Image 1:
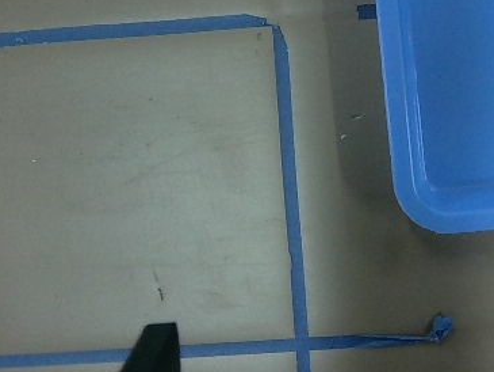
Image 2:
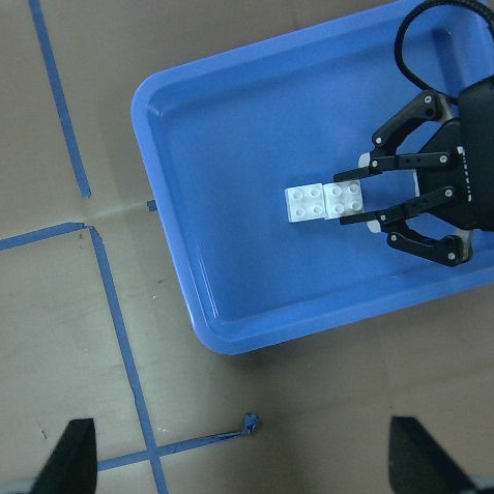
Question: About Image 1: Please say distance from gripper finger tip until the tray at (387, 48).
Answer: Approximately 0.272 m.

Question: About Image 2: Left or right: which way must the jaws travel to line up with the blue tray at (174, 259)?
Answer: Left.

